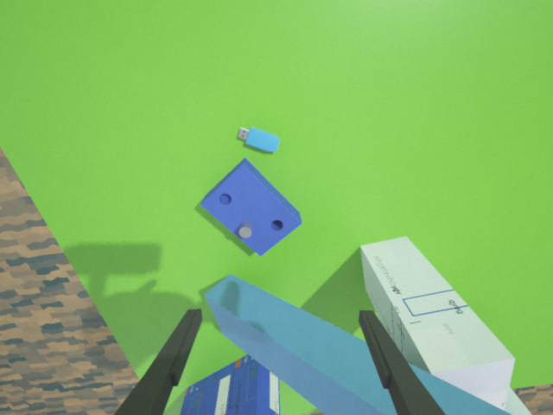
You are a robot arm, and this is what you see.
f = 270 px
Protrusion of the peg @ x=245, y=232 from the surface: 1.0 cm
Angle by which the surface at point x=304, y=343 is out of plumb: 0 deg
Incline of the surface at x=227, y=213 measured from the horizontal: 0 deg
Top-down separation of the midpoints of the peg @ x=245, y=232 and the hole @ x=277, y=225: 2.5 cm
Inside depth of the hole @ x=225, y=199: 0.6 cm
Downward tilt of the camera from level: 65 deg
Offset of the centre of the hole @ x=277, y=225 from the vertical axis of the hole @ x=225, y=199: 4.7 cm
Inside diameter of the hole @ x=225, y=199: 1.0 cm
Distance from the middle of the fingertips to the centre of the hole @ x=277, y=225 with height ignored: 2.4 cm
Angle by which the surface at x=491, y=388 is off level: 0 deg
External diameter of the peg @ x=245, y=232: 1.0 cm
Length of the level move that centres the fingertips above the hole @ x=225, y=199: 3.9 cm
